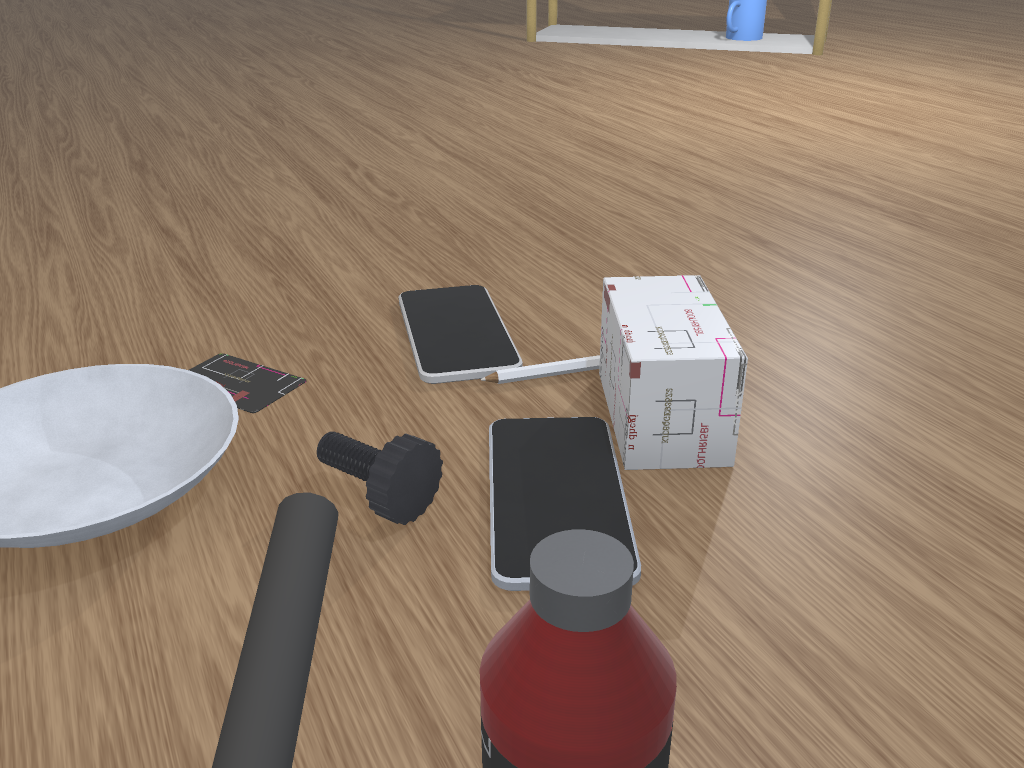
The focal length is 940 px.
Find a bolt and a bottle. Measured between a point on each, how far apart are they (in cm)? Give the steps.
Bolt: at (388, 472), depth ≈ 49.6 cm
Bottle: at (577, 667), depth ≈ 26.7 cm
Gap across the image ≈ 9.0 cm
Depth gap = 49.6 - 26.7 = 22.9 cm
Distance = √(gap across the image² + depth gap²) = √(9.0² + 22.9²) = 24.6 cm
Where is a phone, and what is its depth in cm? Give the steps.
Position in the image: (551, 490)
Edges: (490, 505), (626, 502)
Span in the image = √((626 - 490)² + (505 - 502)²) = 136 px
True span ≈ 7.7 cm
Depth = focal length · true span / span in the image = 940 · 7.7 / 136 = 53.2 cm
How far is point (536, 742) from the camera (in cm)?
26.9
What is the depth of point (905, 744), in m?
0.389
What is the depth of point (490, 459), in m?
0.565
